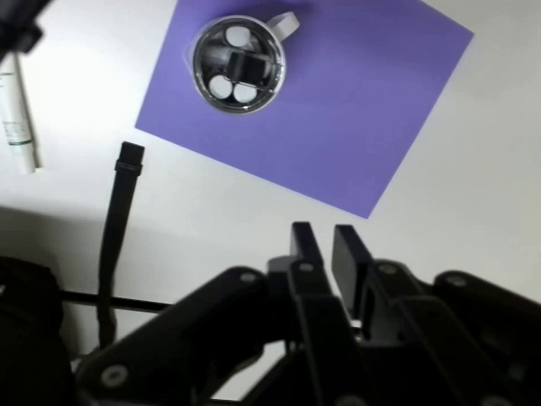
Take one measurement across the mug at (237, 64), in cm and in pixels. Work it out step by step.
True size: about 8.5 cm
Endpoints: (191, 67), (285, 61)
Size in the image = sqrt((285 - 191)^2 + (67 - 61)^2) = 94 px
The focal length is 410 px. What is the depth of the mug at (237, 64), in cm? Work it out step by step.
Depth = focal length * true size / size in the image = 410 * 8.5 / 94 = 37.1 cm
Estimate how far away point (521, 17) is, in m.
0.49
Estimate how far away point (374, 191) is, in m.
0.56
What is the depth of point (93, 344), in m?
0.59
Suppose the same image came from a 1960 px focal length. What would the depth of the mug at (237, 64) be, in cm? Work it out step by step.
Depth = focal length * true size / size in the image = 1960 * 8.5 / 94 = 177.2 cm
